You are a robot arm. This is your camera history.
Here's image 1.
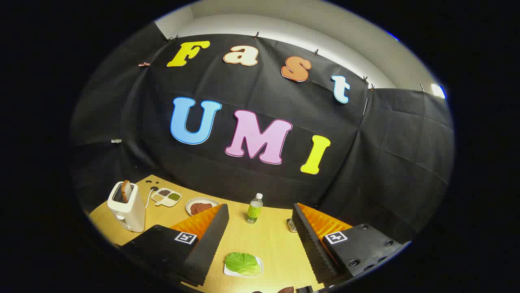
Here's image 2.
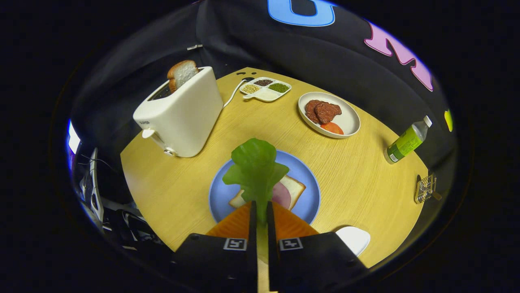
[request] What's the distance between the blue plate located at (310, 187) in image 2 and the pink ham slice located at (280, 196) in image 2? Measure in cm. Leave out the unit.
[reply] 6.5
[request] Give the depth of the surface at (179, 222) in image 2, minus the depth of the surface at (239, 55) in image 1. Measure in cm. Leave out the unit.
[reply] -45.6
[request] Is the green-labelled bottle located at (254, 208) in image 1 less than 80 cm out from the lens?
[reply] yep
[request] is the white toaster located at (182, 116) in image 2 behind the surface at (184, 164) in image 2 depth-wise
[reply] nope
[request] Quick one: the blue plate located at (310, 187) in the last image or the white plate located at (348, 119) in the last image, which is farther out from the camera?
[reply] white plate
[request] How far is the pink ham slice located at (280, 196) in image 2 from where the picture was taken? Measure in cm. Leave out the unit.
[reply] 21.1
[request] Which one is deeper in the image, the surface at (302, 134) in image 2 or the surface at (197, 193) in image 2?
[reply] surface at (302, 134) in image 2
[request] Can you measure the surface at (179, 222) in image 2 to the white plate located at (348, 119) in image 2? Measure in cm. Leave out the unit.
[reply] 56.9
